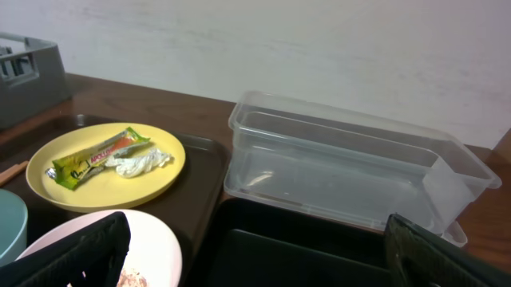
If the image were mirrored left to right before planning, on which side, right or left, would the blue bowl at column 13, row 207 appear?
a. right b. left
a.
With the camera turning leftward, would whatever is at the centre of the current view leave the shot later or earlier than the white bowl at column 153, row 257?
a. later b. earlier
b.
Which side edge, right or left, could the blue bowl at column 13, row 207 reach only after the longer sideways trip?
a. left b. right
b.
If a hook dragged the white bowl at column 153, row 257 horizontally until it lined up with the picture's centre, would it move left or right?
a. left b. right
b.
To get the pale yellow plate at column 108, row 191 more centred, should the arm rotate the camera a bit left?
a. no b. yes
b.
